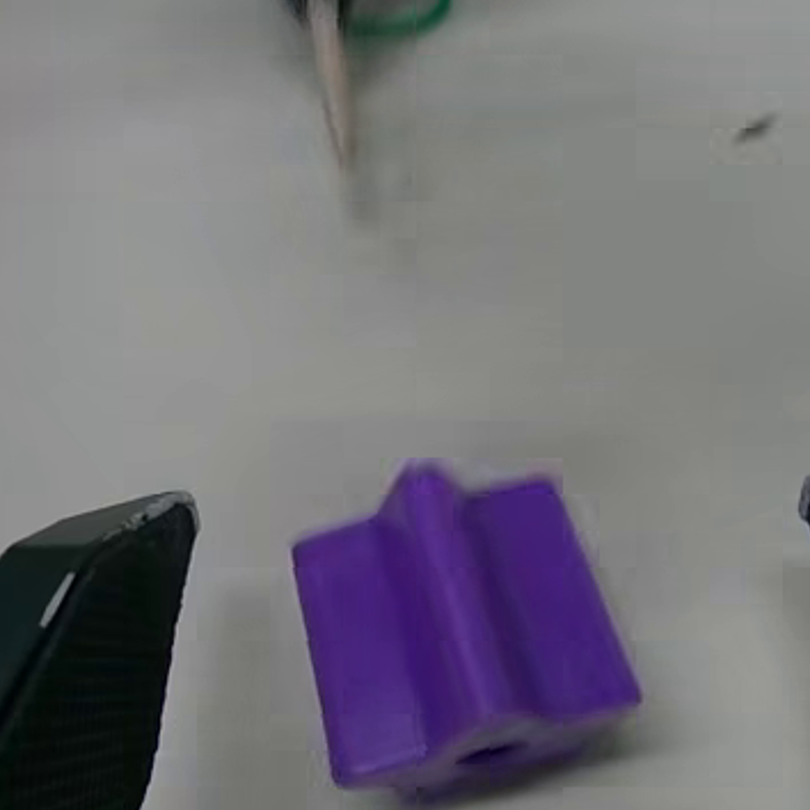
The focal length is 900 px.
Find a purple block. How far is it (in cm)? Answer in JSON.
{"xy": [470, 662], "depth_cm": 9.3}
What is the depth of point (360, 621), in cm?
10.2
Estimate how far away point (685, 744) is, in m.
0.106
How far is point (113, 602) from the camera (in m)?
0.076
